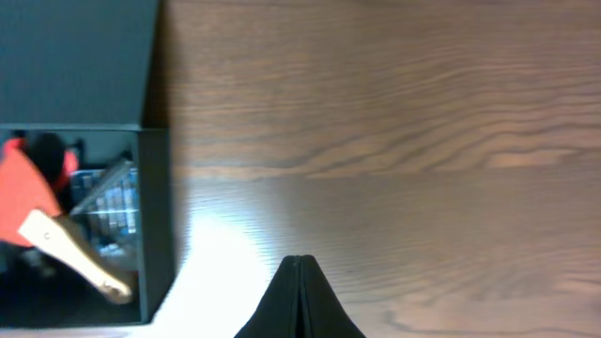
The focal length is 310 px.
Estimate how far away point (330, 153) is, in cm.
35.7
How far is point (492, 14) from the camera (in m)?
0.350
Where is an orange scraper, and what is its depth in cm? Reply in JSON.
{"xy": [36, 226], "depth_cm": 29.8}
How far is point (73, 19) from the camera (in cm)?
28.2
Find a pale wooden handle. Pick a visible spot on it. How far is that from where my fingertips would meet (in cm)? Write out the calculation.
Where the fingertips would meet: at (297, 279), depth ≈ 9.5 cm
Pale wooden handle: at (54, 236), depth ≈ 29.9 cm
Forward = object depth − fingertip depth = 29.9 − 9.5 = 20.4 cm
Right of the fingertips ≈ -24.0 cm
Down from the fingertips ≈ 3.3 cm
Total distance = √(forward² + right² + down²) = √(20.4² + (-24.0)² + 3.3²) = 31.7 cm
